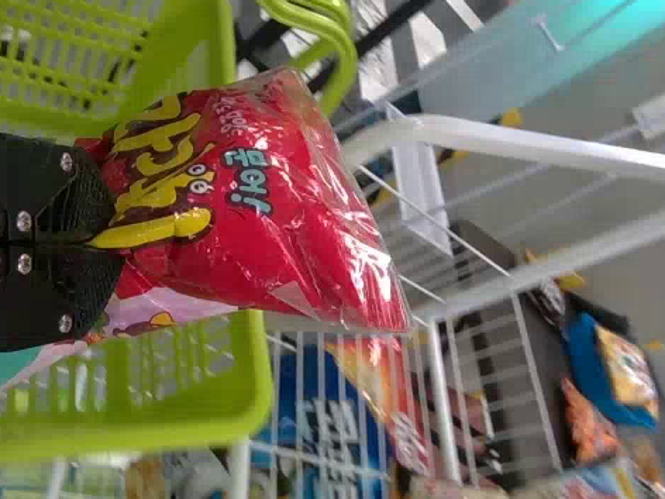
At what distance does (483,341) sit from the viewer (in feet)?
3.746

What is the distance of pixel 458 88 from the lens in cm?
219.3

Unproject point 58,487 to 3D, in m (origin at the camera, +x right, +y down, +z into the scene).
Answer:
(-0.258, 0.225, 0.512)

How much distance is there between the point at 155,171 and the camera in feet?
0.706

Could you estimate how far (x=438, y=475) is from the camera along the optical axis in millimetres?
537

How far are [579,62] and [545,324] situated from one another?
938 millimetres

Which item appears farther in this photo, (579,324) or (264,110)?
(579,324)

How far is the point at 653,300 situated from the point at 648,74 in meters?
0.692

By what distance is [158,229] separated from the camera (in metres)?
0.187

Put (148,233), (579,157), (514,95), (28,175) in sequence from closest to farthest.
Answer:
(28,175) → (148,233) → (579,157) → (514,95)

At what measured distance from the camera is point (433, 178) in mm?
1966

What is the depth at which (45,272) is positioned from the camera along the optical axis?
148 mm

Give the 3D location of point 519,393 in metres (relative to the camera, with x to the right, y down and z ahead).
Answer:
(0.372, 0.290, 1.133)

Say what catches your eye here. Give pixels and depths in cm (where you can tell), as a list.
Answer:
- red bag (272, 214): 19.1 cm
- basket (104, 433)

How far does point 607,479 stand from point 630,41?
1708 mm

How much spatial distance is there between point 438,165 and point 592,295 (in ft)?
2.384

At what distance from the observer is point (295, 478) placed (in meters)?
0.484

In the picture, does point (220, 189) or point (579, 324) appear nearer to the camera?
point (220, 189)
